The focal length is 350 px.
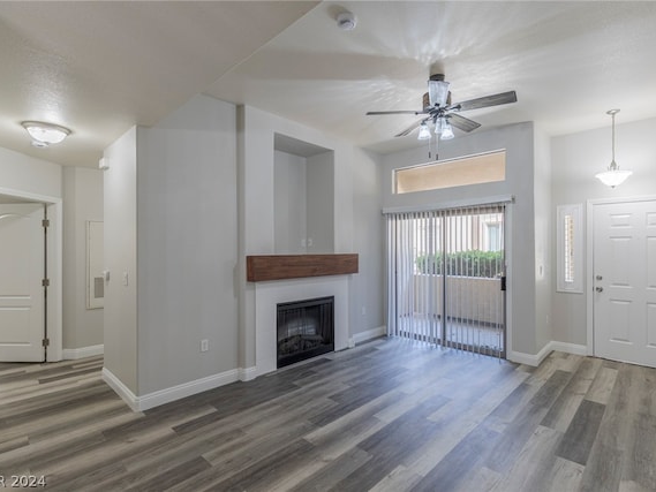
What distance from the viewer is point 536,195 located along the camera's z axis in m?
4.22

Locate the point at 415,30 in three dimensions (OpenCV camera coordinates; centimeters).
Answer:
(63, -154, 244)

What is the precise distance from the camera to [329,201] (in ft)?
16.1

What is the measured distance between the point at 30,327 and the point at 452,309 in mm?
5753

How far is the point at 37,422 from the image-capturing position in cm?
308

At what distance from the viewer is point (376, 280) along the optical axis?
5691mm

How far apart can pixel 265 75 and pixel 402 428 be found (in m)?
3.26

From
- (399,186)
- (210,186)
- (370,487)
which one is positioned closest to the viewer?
(370,487)

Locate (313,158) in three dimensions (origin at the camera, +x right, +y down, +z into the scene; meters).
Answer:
(-0.21, -1.30, 5.13)

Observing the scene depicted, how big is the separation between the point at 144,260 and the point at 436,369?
3.36 m

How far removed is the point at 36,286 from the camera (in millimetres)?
4831

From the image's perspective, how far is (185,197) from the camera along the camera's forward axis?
350 centimetres

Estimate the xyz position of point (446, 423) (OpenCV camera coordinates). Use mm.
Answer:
(992, 1478, 2836)

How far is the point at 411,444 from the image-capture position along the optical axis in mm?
2556

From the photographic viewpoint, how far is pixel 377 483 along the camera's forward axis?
84.3 inches

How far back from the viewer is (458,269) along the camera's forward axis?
479 centimetres

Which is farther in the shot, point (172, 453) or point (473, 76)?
point (473, 76)

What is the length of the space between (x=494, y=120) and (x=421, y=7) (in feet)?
8.08

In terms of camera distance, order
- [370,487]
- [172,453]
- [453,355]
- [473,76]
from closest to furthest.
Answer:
[370,487]
[172,453]
[473,76]
[453,355]

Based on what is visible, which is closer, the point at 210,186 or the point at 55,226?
the point at 210,186

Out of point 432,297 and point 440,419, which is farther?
point 432,297

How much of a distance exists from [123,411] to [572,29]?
4788 millimetres

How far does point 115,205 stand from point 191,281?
3.86ft
